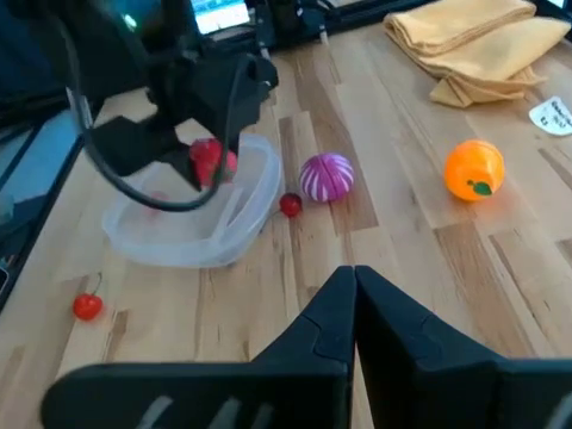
The purple onion measures 6 cm across.
distance from the purple onion at (325, 176) to the small label card at (555, 116) is roughly 27 cm
The depth of the purple onion is 39 cm.
Looking through the camera, the small label card is about 43 cm away.
